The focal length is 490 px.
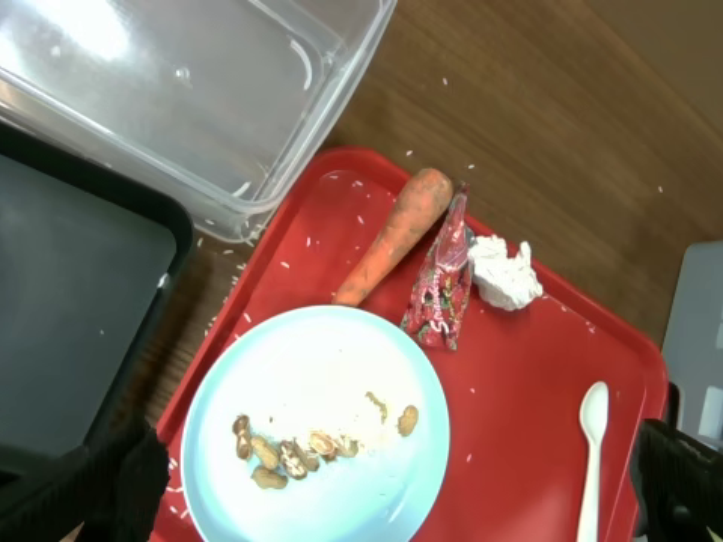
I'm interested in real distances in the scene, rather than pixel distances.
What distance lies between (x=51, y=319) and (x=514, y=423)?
345 mm

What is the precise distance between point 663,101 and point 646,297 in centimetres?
23.5

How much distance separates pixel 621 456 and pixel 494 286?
8.81 inches

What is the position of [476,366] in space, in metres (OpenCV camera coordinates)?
(0.096, 0.079, 0.400)

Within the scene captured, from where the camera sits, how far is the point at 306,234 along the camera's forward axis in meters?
0.36

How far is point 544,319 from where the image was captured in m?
0.43

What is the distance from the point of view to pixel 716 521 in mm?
67

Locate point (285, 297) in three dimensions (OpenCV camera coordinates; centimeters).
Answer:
(-5.3, 1.9, 35.3)

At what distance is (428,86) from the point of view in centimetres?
42.6

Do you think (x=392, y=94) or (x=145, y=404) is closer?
(x=145, y=404)

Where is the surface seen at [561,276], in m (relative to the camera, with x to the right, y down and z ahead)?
(0.189, 0.005, 0.448)

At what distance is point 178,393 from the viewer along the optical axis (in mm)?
308

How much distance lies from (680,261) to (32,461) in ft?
1.95

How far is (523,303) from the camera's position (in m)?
0.39

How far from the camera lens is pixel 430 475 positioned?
1.177 feet

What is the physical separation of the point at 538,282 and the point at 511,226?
0.06m

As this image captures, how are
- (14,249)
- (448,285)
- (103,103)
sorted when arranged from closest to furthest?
(14,249), (103,103), (448,285)

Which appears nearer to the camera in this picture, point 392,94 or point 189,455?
point 189,455

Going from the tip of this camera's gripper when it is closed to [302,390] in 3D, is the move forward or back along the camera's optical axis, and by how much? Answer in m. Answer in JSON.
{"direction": "forward", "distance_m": 0.246}

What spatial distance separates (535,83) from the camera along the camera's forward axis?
47.0 centimetres

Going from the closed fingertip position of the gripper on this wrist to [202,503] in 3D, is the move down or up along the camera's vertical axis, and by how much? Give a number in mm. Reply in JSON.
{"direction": "down", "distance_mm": 108}

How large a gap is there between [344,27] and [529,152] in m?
0.20

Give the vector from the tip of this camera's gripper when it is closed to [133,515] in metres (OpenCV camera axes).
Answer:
(-0.047, 0.009, -0.006)

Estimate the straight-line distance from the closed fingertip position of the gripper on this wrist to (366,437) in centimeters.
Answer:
27.2

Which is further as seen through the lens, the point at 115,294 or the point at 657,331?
the point at 657,331

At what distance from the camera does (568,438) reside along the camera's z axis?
42.4cm

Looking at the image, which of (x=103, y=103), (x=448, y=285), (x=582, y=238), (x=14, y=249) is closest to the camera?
(x=14, y=249)
